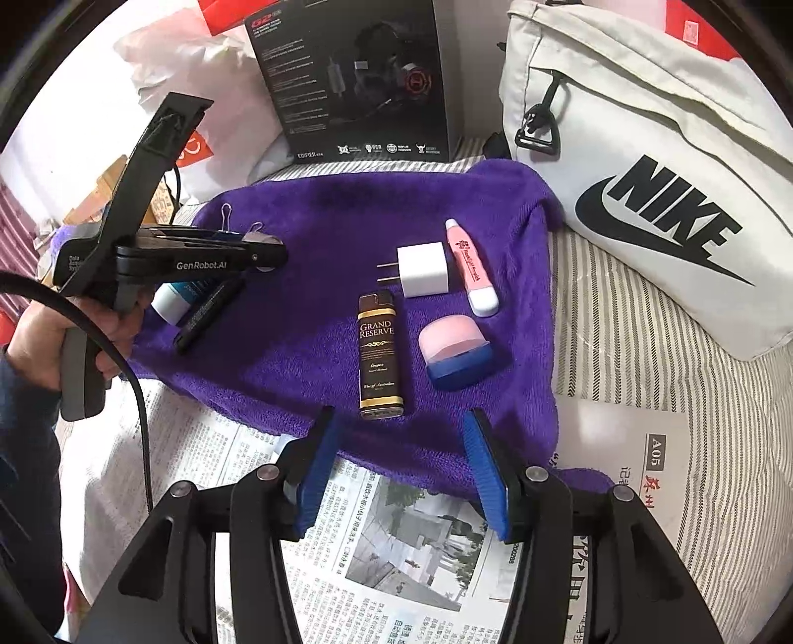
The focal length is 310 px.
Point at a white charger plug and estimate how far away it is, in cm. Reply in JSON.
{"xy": [424, 270], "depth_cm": 17.6}
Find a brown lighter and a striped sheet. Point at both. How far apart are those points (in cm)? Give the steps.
Brown lighter: at (379, 357), depth: about 16.5 cm
Striped sheet: at (620, 347), depth: about 16.0 cm
Difference in the image plane: about 15.2 cm
Depth difference = 16.5 - 16.0 = 0.5 cm
Total distance = sqrt(difference in the image plane^2 + depth difference^2) = sqrt(15.2^2 + 0.5^2) = 15.2 cm
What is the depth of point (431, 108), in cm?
24.2
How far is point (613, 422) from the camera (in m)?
0.133
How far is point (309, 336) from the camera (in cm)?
19.3
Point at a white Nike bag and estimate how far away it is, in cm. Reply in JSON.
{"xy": [645, 198], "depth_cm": 13.5}
